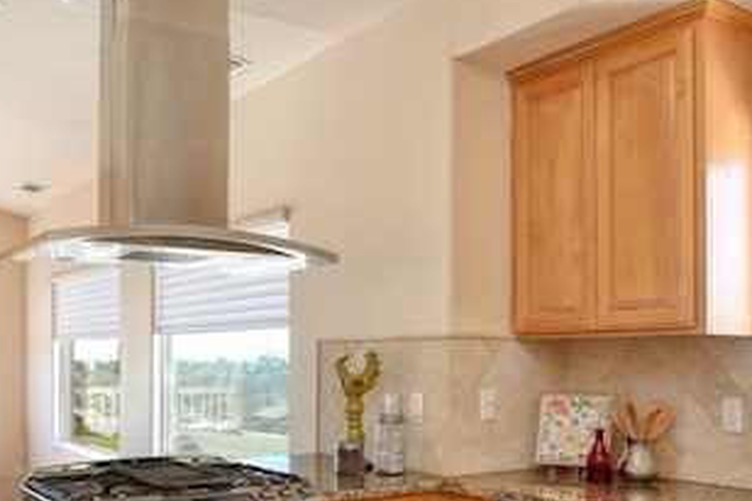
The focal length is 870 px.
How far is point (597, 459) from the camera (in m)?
3.010
